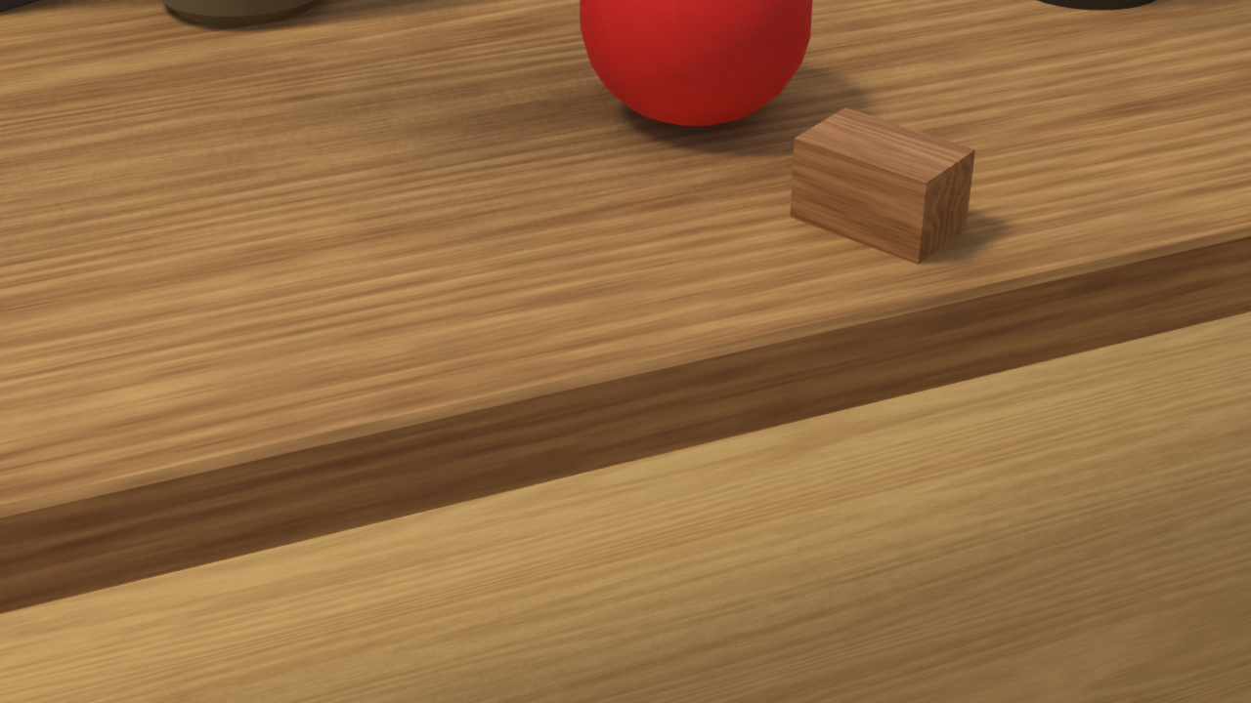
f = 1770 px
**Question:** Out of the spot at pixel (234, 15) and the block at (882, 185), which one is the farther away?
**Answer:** The spot at pixel (234, 15)

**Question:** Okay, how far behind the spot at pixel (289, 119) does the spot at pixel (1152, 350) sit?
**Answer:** Approximately 128.4 centimeters

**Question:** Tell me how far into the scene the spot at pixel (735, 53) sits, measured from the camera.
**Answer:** Approximately 51.2 centimeters

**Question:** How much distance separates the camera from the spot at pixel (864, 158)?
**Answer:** Approximately 47.7 centimeters

